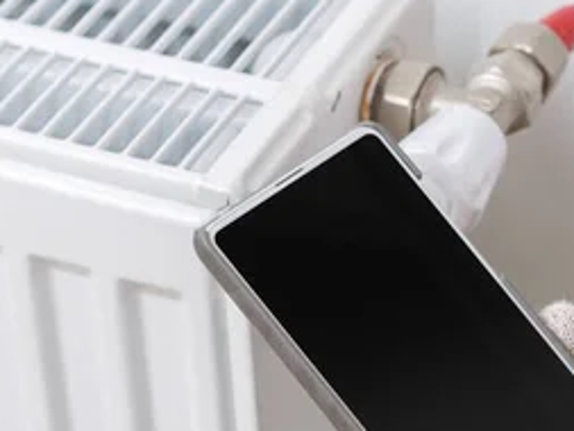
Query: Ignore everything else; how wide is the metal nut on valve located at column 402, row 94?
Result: ~3.0 cm
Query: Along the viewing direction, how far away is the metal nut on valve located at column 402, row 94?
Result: ~93.4 cm
